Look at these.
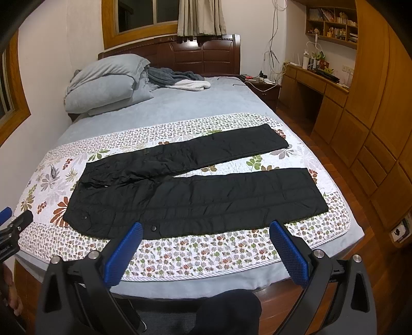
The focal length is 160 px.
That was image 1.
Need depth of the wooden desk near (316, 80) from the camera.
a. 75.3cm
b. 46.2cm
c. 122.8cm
c.

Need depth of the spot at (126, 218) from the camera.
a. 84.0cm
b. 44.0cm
b.

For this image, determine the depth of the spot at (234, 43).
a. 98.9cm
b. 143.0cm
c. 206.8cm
b.

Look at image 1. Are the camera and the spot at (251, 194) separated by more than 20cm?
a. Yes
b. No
a.

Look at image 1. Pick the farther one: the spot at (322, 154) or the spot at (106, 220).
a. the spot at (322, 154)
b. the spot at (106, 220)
a.

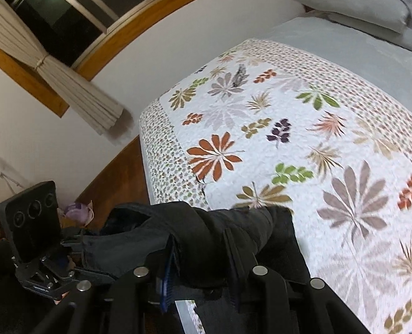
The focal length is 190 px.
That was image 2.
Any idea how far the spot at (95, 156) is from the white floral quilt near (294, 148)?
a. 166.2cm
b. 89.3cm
a.

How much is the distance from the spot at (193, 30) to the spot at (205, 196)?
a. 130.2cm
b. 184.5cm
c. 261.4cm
a.

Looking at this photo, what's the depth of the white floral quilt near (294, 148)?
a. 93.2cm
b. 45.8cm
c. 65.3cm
b.

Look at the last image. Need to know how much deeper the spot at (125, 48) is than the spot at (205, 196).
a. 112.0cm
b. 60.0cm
b.

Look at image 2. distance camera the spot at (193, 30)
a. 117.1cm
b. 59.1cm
a.

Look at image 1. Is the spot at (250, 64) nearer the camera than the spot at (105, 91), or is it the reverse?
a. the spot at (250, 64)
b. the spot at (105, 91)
b.

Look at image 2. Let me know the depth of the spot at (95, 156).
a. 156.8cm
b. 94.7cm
a.

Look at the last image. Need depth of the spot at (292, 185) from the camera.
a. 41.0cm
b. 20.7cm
a.

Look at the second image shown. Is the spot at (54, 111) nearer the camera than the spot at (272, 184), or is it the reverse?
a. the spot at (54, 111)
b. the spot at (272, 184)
b.

